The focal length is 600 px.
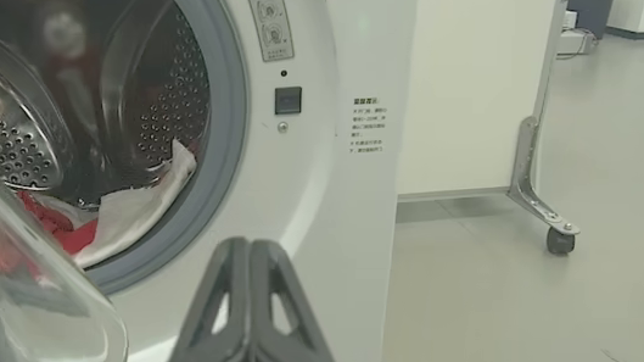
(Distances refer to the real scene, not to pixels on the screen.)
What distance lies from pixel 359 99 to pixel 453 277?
28.74 inches

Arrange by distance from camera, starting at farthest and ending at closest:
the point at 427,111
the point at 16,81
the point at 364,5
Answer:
1. the point at 427,111
2. the point at 16,81
3. the point at 364,5

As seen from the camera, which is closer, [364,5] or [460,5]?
[364,5]

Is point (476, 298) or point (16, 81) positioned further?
point (476, 298)

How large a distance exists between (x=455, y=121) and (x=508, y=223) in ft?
0.91

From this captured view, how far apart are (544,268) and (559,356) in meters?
0.26

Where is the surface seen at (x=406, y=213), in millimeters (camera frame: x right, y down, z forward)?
(182, 74, 1334)

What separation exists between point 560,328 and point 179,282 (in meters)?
0.73

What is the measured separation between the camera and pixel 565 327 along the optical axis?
992 mm

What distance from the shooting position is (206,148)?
44.3 cm

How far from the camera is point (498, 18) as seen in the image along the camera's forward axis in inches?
44.59

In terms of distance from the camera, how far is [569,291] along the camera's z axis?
3.566 ft

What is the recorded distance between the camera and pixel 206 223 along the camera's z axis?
1.538ft

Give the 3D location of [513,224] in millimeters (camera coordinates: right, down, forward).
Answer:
(402, 95, 1320)

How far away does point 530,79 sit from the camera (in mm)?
1211

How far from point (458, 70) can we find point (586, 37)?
6.704 ft

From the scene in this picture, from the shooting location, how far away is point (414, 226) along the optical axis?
129.2 centimetres

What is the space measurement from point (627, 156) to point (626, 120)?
0.37m

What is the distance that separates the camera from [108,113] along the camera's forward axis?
28.19 inches

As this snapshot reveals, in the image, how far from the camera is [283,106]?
17.63 inches

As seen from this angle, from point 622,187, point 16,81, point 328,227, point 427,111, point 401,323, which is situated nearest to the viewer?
point 328,227

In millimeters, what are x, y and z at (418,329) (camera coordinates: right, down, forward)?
(150, 236, 959)
